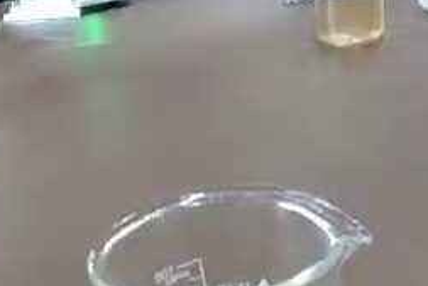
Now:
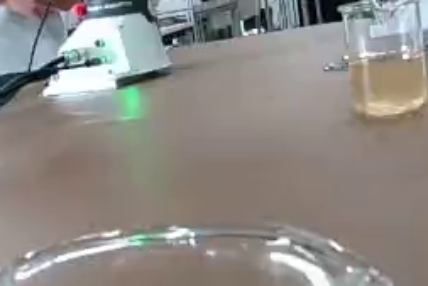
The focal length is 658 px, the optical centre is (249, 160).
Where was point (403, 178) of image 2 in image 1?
[367, 97]
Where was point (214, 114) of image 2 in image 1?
[184, 41]
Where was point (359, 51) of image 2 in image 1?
out of view
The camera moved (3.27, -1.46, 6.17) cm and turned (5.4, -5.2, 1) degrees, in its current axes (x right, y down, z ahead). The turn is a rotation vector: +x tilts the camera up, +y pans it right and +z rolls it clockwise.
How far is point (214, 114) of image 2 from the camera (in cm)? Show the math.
Same point in image 1: (184, 41)
Lens distortion: small
With the camera's turn undone = (184, 41) rotated by (-5.4, 5.2, -1) degrees = (243, 105)
Disparity in x = 243 − 214 = 29 px
Pixels from centre = 243 − 249 = -6 px
Depth = (focal length × move right − pixels from centre × move ahead) / disparity = (658 × 3.27 − (-6) × 6.17) / 29 = (2151.66 − (-37.02)) / 29 = 2188.68 / 29 = 75.5 cm
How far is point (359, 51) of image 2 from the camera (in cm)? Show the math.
Same point in image 1: out of view, so can't triangulate
Estimated depth ≈ 59.5 cm
